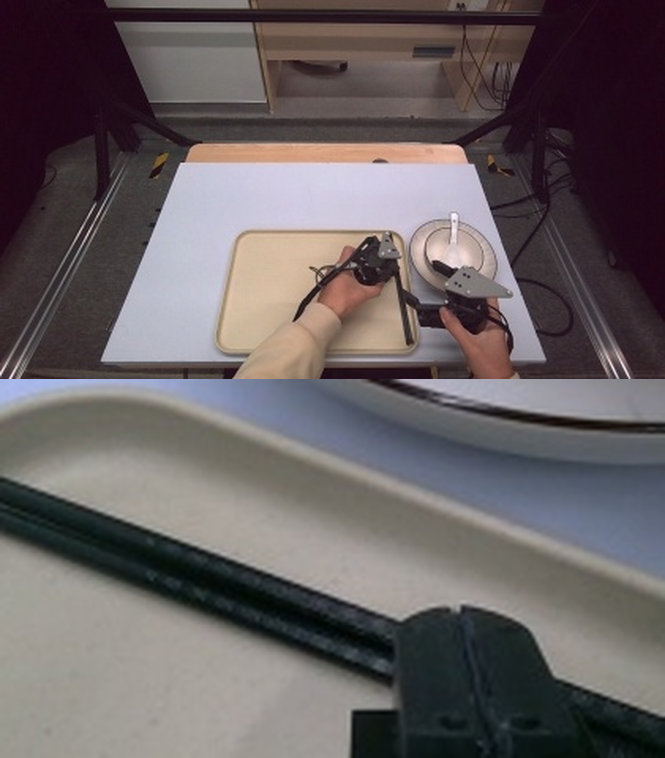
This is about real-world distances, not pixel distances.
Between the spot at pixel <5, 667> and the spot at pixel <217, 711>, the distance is 36 mm.
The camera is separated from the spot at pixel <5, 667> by 120 mm.
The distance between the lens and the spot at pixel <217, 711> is 113 mm.
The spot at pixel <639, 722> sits 94 mm from the camera.
